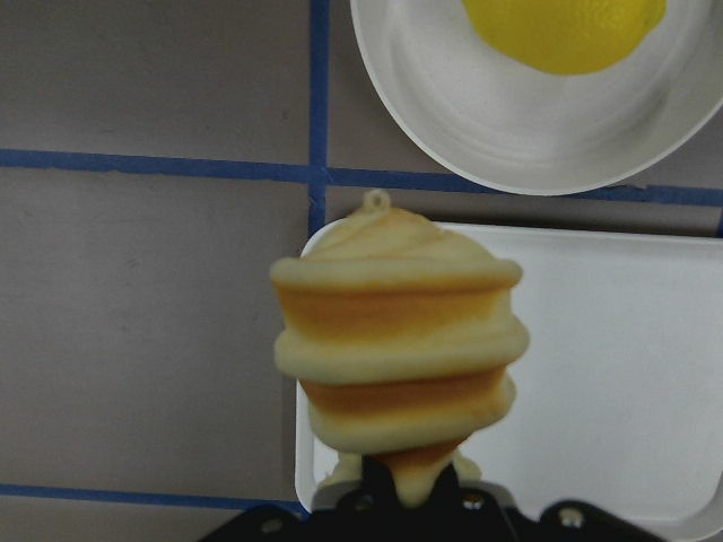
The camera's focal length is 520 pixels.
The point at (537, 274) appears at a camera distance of 31.2 cm.
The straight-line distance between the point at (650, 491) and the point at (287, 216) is 31.1 cm.
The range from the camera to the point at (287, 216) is 30.4 cm.
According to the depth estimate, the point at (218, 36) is 27.2 cm from the camera.
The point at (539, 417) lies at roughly 34.4 cm from the camera.
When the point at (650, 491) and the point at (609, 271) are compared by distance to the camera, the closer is the point at (609, 271).
